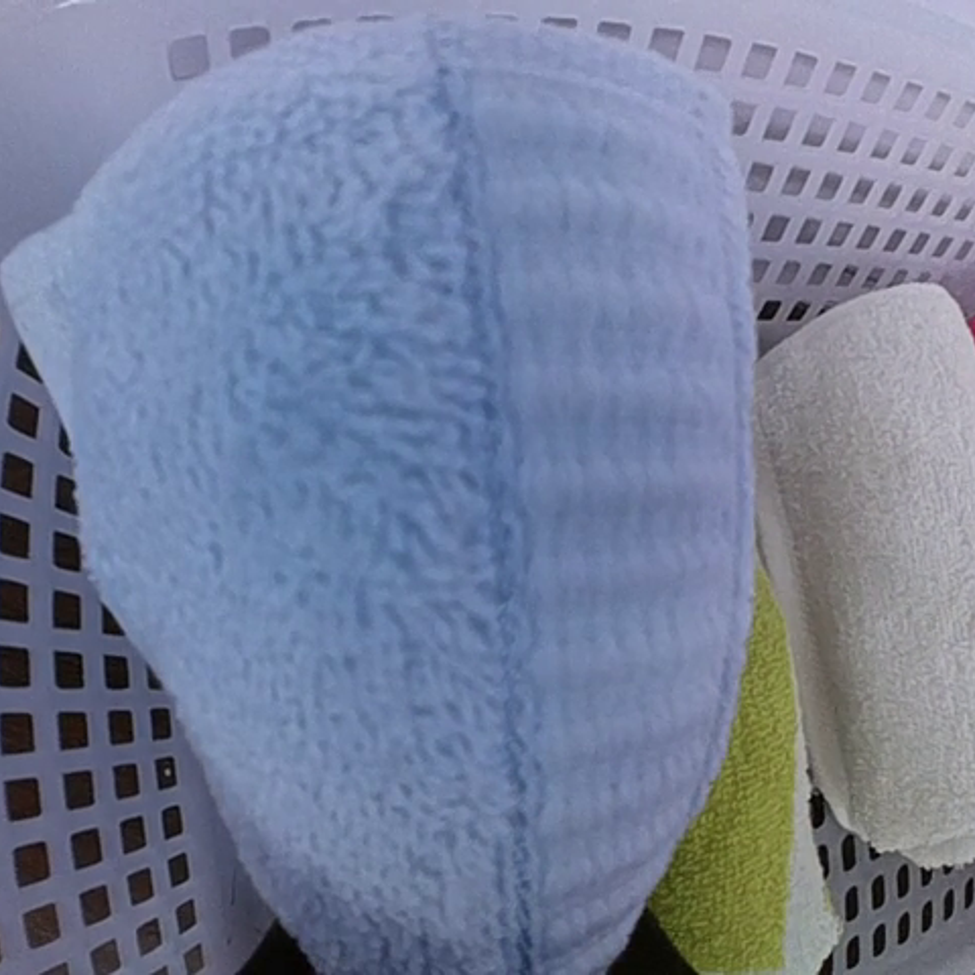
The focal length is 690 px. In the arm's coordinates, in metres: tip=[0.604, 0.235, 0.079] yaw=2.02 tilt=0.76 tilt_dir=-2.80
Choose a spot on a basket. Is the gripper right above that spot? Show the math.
Basket: at (5, 813)
Spot straight below the gripper: (465, 852)
Error right in the picture ≈ -0.068 m
Error up in the picture ≈ 0.002 m
Picture right, in the arm's axes = (cos(yaw), sin(yaw)) = (cos(2.02), sin(2.02)) = (-0.434, 0.901)
Picture up, in the arm's axes = (-sin(yaw), cos(yaw)) = (-0.901, -0.434)
Move = error right × picture right + error up × picture up = -0.068 × (-0.434, 0.901) + 0.002 × (-0.901, -0.434) = (0.028, -0.062) m
Goal = tip + move = (0.604, 0.235) + (0.028, -0.062) = (0.632, 0.173) m
Distance to move = √(0.028² + (-0.062)²) = 0.068 m
Lined up (within 0.02 m)? 0.068 ≥ 0.02, so no
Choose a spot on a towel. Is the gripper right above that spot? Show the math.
Towel: at (388, 319)
Spot straight below the gripper: (465, 852)
Error right in the picture ≈ -0.011 m
Error up in the picture ≈ 0.049 m
Picture right, in the arm's axes = (cos(yaw), sin(yaw)) = (cos(2.02), sin(2.02)) = (-0.434, 0.901)
Picture up, in the arm's axes = (-sin(yaw), cos(yaw)) = (-0.901, -0.434)
Move = error right × picture right + error up × picture up = -0.011 × (-0.434, 0.901) + 0.049 × (-0.901, -0.434) = (-0.039, -0.031) m
Goal = tip + move = (0.604, 0.235) + (-0.039, -0.031) = (0.565, 0.204) m
Distance to move = √((-0.039)² + (-0.031)²) = 0.050 m
Lined up (within 0.02 m)? 0.050 ≥ 0.02, so no
